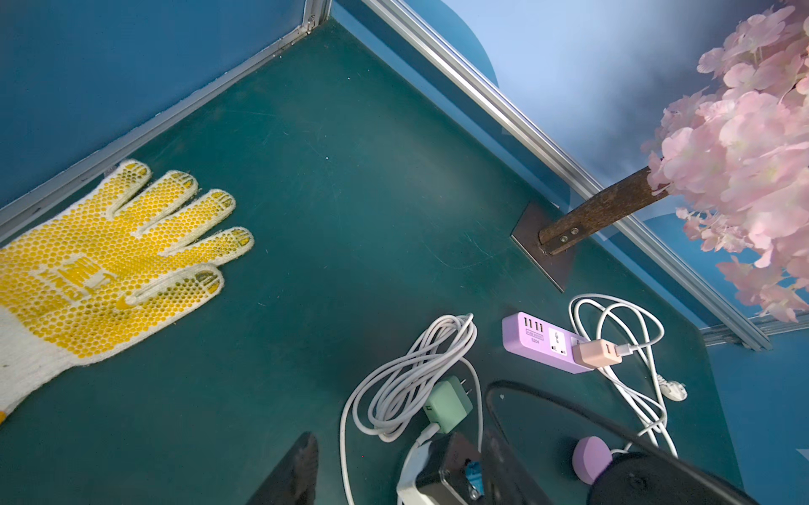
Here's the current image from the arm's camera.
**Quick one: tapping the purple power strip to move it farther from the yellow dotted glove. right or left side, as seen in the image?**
Left.

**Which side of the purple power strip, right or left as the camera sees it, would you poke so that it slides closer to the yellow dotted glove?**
Right.

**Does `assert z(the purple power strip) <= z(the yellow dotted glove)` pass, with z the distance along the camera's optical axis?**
No.

